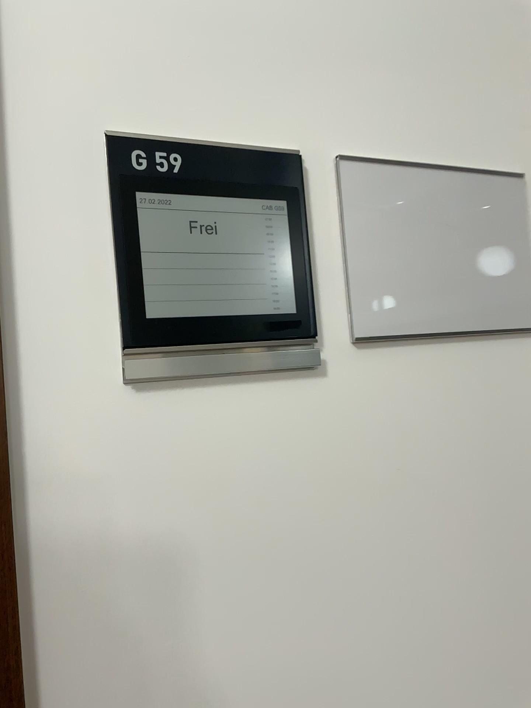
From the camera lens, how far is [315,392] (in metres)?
0.64

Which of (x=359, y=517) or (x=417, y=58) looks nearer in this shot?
(x=359, y=517)

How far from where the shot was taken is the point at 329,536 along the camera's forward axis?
0.64 meters

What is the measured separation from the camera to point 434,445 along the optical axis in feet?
2.32

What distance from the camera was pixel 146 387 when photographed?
0.56m

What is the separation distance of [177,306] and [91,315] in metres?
0.08

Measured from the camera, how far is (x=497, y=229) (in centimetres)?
79

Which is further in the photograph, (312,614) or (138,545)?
(312,614)

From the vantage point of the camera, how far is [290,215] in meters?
0.63

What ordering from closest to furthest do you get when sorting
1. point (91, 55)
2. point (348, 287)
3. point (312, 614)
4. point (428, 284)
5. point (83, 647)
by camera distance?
point (83, 647) < point (91, 55) < point (312, 614) < point (348, 287) < point (428, 284)

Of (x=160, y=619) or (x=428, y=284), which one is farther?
(x=428, y=284)

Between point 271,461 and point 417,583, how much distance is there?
240 mm

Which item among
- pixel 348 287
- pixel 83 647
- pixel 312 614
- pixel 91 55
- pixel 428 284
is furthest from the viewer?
pixel 428 284

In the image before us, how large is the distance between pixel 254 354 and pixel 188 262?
115 mm

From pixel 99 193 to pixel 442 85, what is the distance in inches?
19.0

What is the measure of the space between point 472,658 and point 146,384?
517 mm

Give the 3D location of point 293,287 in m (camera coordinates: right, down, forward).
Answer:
(0.03, -0.06, 0.63)

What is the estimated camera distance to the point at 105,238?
1.82 feet

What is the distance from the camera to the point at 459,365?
74 centimetres

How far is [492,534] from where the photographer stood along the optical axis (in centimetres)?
74

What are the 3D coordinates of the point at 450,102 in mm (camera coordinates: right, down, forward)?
(244, -319, 773)

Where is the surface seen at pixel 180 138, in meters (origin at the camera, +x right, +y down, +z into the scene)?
(-0.09, -0.21, 0.60)

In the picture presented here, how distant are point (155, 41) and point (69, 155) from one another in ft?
0.51
